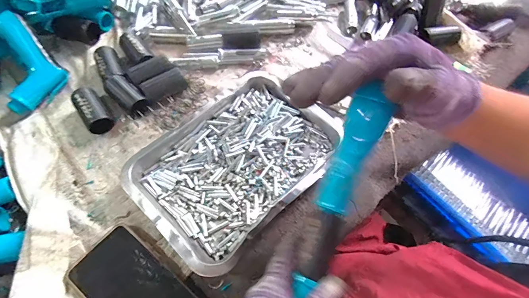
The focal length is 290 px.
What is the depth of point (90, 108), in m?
0.380
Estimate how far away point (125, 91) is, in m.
0.396
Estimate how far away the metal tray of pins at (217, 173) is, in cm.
37.2
